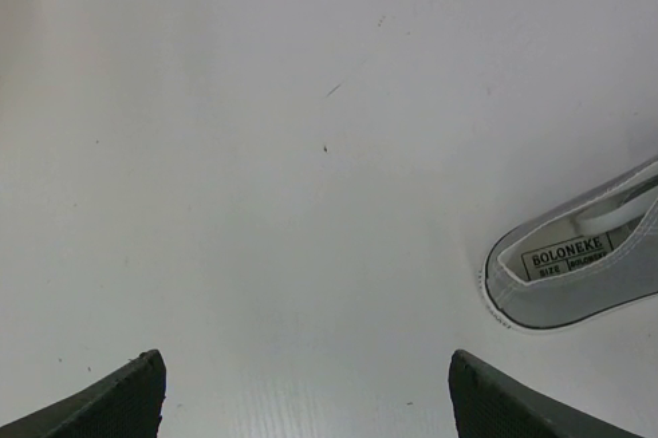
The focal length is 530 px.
Is the grey sneaker leftward or rightward of the gripper?
Options: right | left
right
Estimate how much forward motion is left before the fingertips come level with the grey sneaker.
Options: 64 millimeters | 106 millimeters
106 millimeters
